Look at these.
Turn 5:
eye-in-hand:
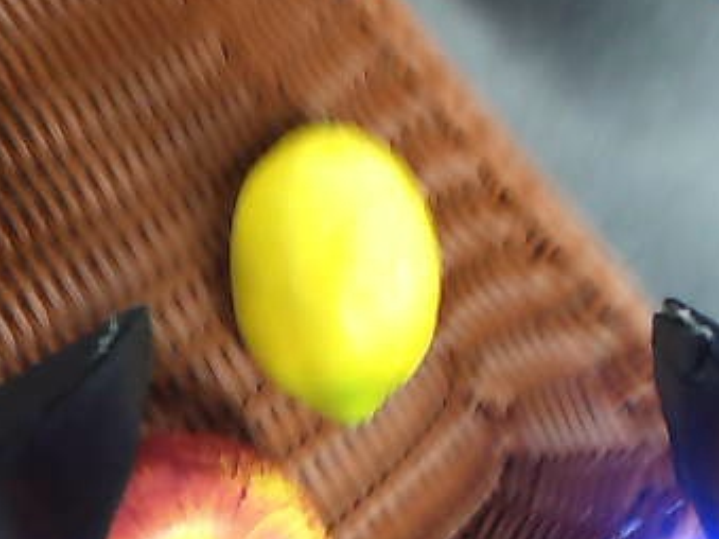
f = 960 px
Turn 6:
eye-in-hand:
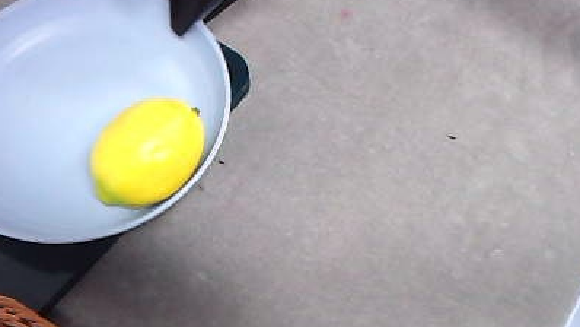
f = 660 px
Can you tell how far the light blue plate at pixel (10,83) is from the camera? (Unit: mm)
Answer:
479 mm
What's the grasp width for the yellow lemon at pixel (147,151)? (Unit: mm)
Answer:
74 mm
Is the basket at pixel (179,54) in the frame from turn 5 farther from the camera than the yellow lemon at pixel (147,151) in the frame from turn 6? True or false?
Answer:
false
